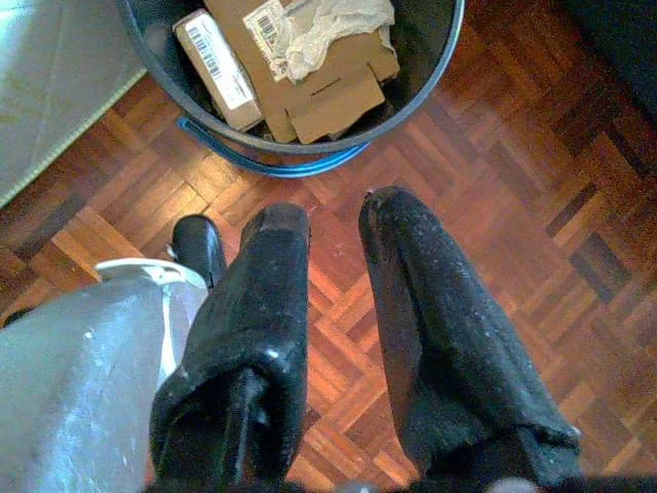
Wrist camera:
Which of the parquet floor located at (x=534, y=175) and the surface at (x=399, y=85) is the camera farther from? The parquet floor located at (x=534, y=175) is deeper.
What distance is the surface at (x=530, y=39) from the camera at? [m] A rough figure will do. 0.67 m.
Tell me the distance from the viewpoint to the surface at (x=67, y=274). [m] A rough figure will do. 0.62 m.
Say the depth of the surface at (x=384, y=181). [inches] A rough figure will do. It's about 26 in away.
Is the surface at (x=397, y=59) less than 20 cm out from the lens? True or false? False.
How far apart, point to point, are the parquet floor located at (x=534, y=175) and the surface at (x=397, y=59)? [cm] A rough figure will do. They're about 37 cm apart.
